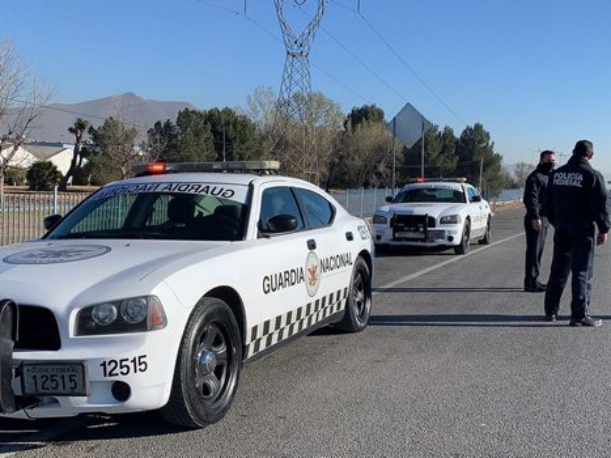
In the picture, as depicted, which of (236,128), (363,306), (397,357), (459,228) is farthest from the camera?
(236,128)

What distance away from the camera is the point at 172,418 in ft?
13.8

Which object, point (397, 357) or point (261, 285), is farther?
point (397, 357)

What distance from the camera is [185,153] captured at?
179 ft

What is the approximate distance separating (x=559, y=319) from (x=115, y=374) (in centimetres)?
561

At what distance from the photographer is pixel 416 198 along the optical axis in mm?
16003

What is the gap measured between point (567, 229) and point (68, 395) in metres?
5.63

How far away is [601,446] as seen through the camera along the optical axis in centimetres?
421

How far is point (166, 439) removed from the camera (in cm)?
426

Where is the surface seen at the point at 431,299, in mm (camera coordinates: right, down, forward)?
(1600, 892, 9358)

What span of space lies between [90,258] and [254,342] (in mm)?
1227

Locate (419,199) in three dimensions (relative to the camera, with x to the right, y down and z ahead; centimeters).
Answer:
(248, -64, 1597)

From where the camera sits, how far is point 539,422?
463cm

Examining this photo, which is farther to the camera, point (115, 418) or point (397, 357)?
point (397, 357)

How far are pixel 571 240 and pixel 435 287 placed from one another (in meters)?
2.92

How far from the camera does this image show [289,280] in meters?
5.42

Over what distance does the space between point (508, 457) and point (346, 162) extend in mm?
57895

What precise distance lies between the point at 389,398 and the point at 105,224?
2502 millimetres

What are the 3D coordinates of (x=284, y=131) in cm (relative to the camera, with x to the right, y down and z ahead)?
(-117, -547, 4108)

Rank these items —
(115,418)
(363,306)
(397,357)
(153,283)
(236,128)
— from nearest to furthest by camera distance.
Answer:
(153,283), (115,418), (397,357), (363,306), (236,128)

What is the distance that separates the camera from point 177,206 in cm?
559

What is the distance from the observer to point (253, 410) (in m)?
4.82

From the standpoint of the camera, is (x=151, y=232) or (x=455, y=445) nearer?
(x=455, y=445)
